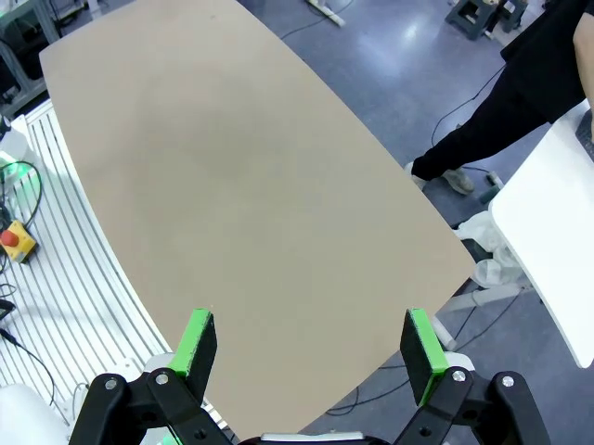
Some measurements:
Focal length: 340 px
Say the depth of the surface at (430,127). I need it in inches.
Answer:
About 76.0 inches.
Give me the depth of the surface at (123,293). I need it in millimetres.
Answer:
About 677 millimetres.
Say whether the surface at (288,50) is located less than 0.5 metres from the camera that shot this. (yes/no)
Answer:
No.
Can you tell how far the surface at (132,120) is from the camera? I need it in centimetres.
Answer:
About 65.9 centimetres.
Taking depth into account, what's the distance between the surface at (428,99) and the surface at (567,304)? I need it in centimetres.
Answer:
About 171.4 centimetres.
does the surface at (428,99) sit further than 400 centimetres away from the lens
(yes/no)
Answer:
No.
